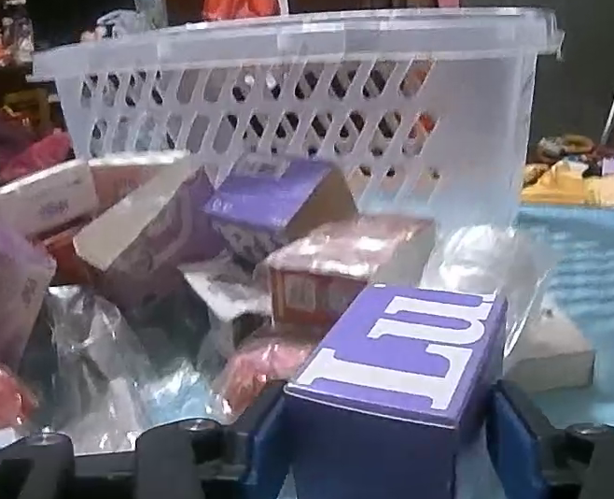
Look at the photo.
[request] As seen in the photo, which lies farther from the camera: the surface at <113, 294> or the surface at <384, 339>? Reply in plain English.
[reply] Out of the surface at <113, 294> and the surface at <384, 339>, the one further from the camera is the surface at <113, 294>.
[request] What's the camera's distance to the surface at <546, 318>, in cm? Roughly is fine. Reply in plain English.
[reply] The z-distance from the camera to the surface at <546, 318> is 26 centimetres.
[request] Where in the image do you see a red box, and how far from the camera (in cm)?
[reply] <341, 266>, 23 centimetres
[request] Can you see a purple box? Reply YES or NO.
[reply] YES
